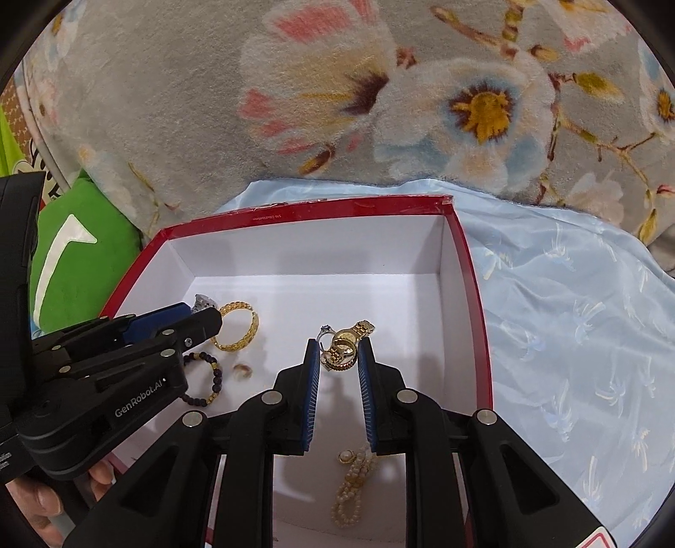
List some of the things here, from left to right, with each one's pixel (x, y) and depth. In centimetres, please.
1. gold bracelet: [242, 343]; 23.8 cm
2. white box: [401, 265]; 24.7 cm

